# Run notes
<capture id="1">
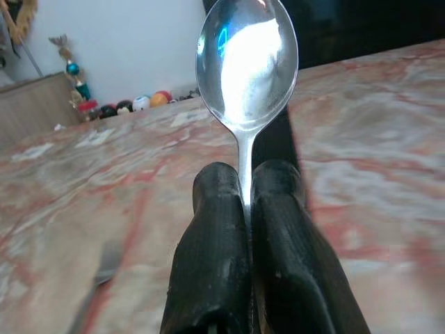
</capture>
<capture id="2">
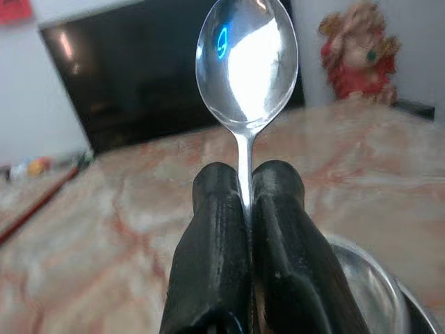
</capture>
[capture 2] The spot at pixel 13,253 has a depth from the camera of 48.3 centimetres.
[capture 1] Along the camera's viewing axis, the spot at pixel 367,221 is 26.1 centimetres out.
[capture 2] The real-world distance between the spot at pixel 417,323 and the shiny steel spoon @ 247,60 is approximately 20.1 centimetres.
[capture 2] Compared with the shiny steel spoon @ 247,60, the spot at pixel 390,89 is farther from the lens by 105.3 centimetres.
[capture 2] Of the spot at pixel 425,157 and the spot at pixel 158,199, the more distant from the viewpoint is the spot at pixel 158,199.
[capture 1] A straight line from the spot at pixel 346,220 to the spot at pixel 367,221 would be 1.9 centimetres long.
